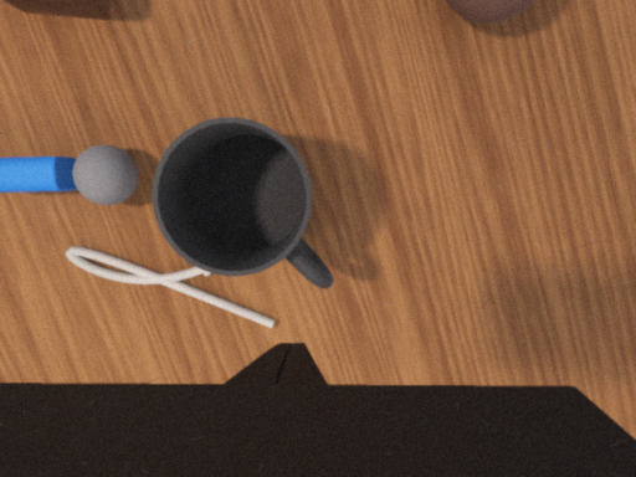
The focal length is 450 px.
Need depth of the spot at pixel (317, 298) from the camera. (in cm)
33.8 cm

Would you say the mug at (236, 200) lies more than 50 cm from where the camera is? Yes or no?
No

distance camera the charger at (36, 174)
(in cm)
28.9 cm

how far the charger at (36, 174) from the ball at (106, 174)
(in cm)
4.6 cm

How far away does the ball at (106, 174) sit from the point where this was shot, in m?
0.284 m

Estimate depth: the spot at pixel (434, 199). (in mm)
329 mm

